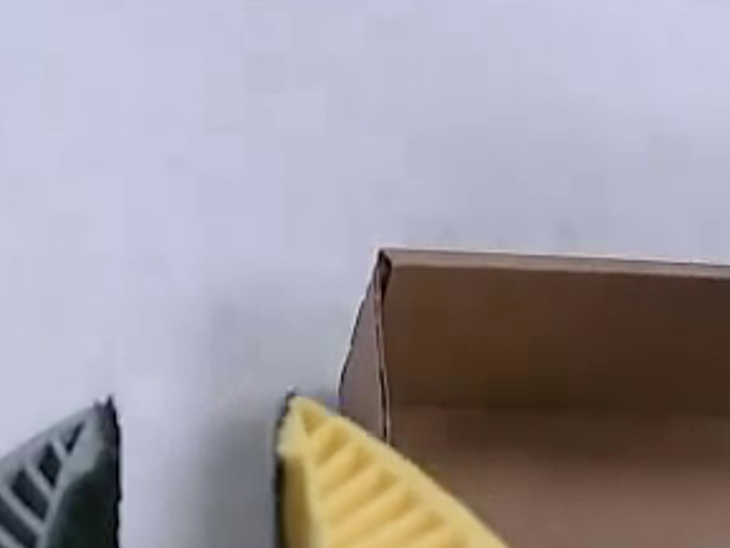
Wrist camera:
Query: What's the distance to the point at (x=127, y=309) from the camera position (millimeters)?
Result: 298 mm
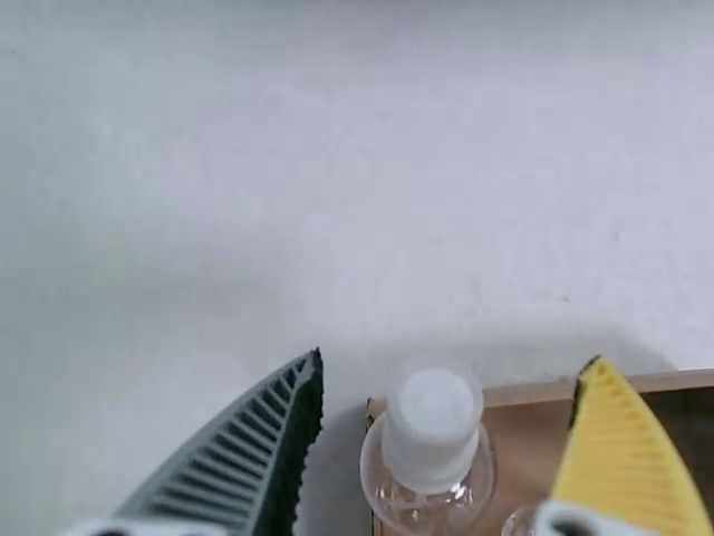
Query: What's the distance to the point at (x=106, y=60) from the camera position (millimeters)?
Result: 225 mm
